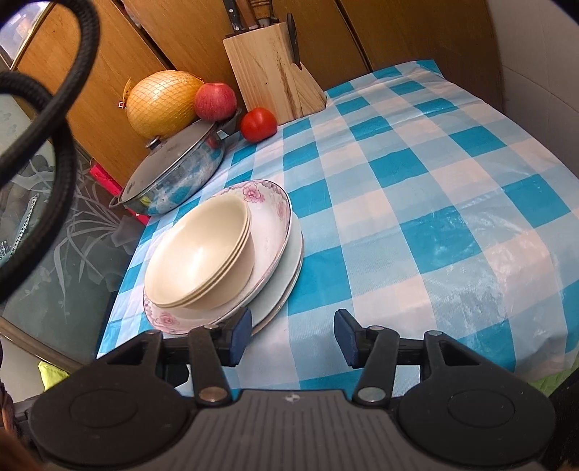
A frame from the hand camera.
* **the surface at (119,331) depth value:** 329 millimetres
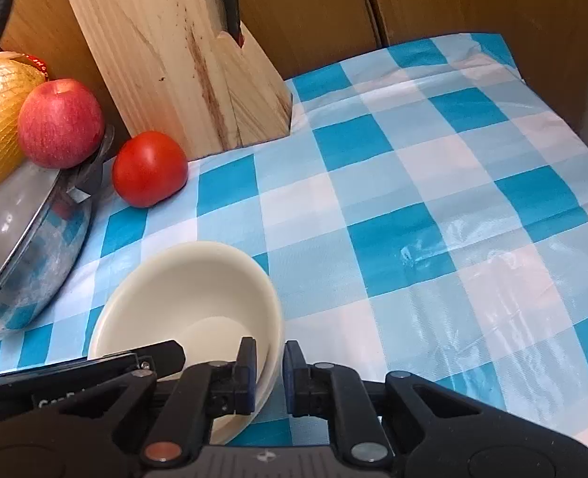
* **the surface at (219,305) depth value:** 189 millimetres
